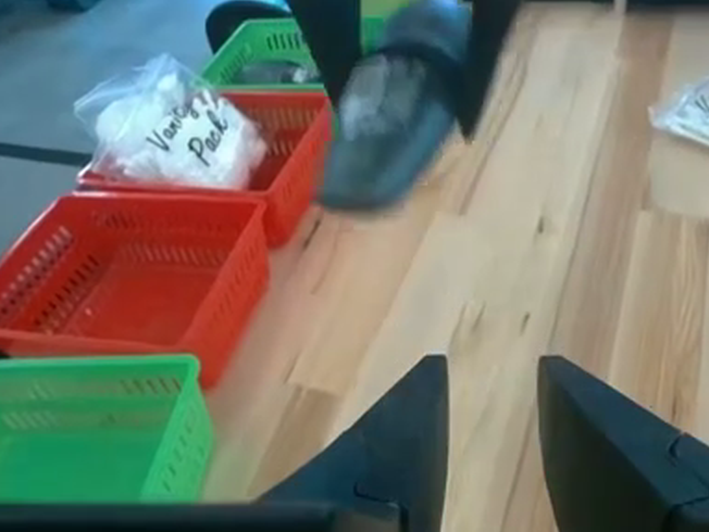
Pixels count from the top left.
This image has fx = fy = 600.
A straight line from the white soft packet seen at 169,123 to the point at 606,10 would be 42 cm long.
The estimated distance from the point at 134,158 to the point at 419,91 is 28 cm.
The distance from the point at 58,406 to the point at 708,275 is 36 cm.
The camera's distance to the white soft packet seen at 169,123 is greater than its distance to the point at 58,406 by 9 cm.
